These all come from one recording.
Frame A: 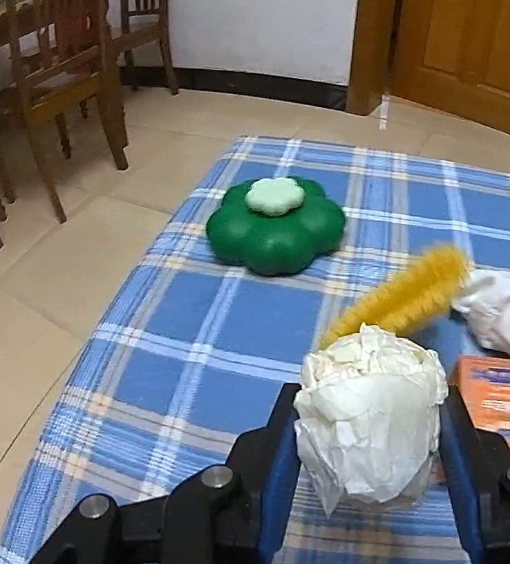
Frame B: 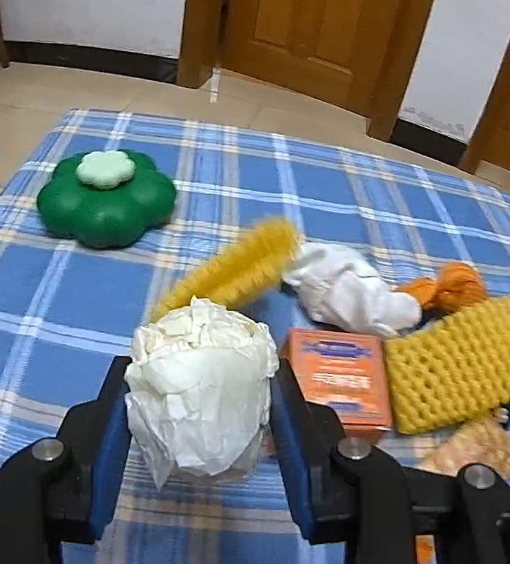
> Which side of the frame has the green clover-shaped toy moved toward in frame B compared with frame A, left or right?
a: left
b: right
a
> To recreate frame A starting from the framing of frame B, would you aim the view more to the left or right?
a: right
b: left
b
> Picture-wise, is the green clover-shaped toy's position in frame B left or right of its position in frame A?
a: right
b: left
b
